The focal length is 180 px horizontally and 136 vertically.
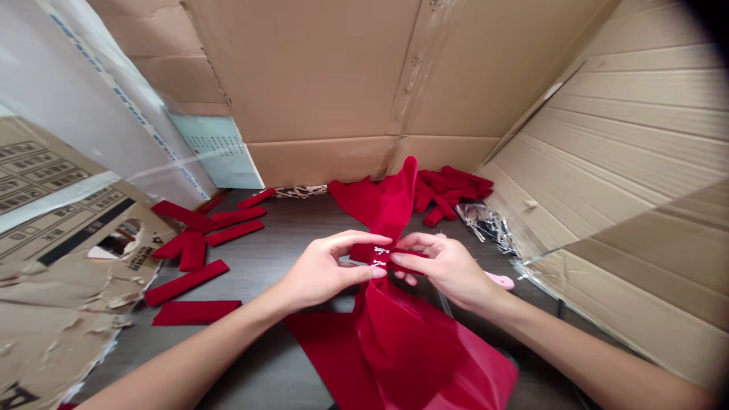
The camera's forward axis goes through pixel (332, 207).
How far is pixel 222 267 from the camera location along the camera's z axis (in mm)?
297

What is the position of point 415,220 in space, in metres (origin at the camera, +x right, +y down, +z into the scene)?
(0.186, 0.039, 0.411)

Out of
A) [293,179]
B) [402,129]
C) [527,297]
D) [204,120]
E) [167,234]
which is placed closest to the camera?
[527,297]

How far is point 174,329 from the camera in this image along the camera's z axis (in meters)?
0.222

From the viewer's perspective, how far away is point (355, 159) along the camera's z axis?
468mm

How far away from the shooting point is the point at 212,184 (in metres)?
0.517

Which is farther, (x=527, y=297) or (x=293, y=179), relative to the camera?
(x=293, y=179)

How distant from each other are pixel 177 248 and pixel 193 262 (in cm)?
4.7

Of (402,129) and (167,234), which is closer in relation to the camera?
(167,234)

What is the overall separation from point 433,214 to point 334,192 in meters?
0.248

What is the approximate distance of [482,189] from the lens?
0.452 meters

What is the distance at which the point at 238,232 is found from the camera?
0.366m

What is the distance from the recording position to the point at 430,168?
1.696ft

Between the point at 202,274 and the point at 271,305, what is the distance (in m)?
0.183

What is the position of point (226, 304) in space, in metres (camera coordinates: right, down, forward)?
(-0.145, 0.174, 0.250)

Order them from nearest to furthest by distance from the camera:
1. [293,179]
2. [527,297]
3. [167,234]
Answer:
[527,297] → [167,234] → [293,179]

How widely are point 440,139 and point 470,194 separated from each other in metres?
0.196

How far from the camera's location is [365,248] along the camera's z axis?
22.3 centimetres

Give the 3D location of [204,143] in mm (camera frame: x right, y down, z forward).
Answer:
(-291, -193, 417)

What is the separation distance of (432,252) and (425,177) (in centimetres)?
34.8

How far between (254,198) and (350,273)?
1.222ft

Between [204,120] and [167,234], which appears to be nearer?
[167,234]

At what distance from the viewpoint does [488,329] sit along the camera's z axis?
23.0 centimetres
